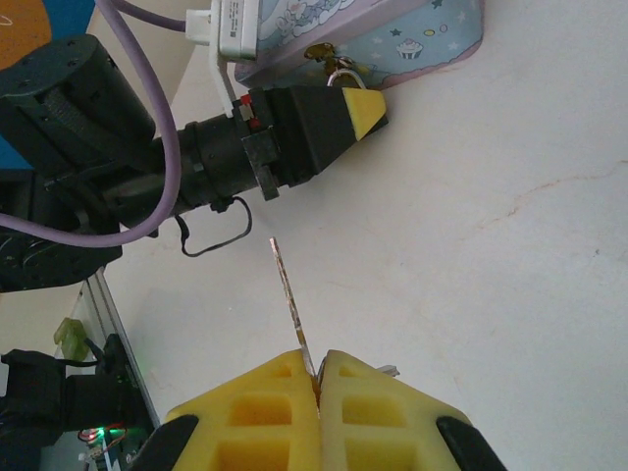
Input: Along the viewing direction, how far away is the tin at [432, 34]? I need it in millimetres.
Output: 229
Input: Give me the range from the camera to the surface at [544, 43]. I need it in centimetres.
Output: 21.8
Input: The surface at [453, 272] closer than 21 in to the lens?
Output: Yep.
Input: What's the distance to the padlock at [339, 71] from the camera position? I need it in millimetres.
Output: 260
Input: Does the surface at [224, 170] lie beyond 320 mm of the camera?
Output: Nope.
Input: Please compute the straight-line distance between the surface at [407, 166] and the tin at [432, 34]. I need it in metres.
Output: 0.082
